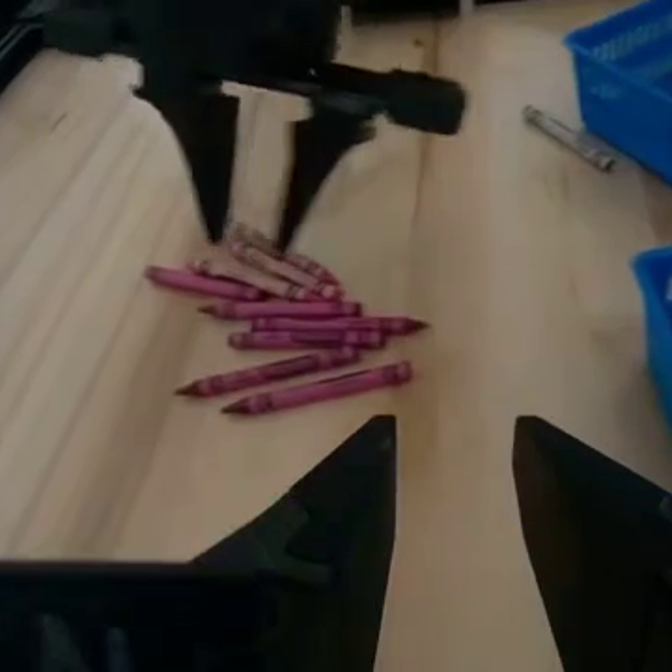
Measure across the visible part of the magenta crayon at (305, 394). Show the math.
True size ≈ 8.8 cm
Edge pixels: (228, 412), (411, 371)
Size in pixels = sqrt((411 - 228)^2 + (412 - 371)^2) = 188 px
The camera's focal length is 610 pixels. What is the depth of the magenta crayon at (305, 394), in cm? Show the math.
Depth = focal length * true size / size in pixels = 610 * 8.8 / 188 = 28.6 cm
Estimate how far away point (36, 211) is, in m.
0.41
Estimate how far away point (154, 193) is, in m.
0.41
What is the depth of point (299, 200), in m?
0.28
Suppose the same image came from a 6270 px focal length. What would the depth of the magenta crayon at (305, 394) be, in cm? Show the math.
Depth = focal length * true size / size in pixels = 6270 * 8.8 / 188 = 293.5 cm
